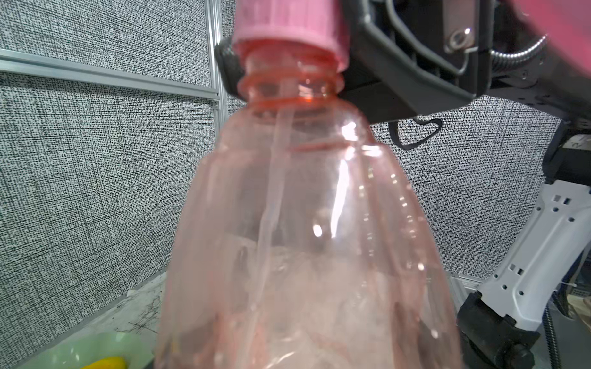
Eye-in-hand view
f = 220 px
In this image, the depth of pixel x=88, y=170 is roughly 45.6 cm.
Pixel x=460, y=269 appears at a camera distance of 59.8 cm.
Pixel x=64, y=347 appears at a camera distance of 33.1 cm.
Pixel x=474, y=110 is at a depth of 51.0 cm.
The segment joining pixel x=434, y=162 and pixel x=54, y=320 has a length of 91.6 cm.
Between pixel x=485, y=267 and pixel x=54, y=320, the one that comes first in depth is pixel x=54, y=320.
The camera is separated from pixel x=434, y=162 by 56.8 cm.
